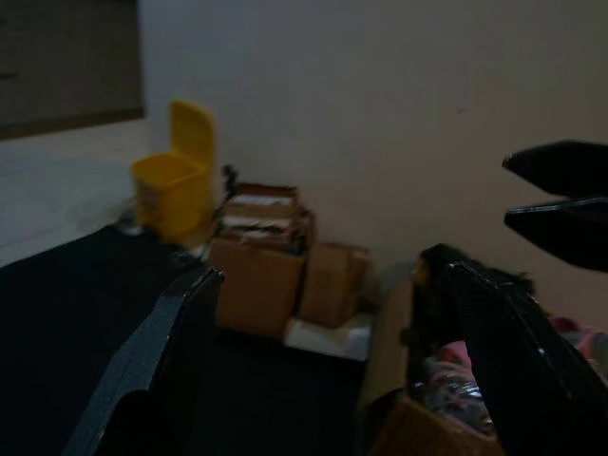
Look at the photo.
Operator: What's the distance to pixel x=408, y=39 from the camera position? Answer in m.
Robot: 0.912 m.
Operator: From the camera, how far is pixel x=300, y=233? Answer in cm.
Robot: 105.4 cm.
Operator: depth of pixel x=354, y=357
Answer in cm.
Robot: 97.4 cm.
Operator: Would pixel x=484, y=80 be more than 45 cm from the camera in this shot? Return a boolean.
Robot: True
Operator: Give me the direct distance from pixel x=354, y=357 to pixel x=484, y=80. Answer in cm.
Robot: 72.4 cm.
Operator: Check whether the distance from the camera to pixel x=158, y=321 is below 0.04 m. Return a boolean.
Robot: False
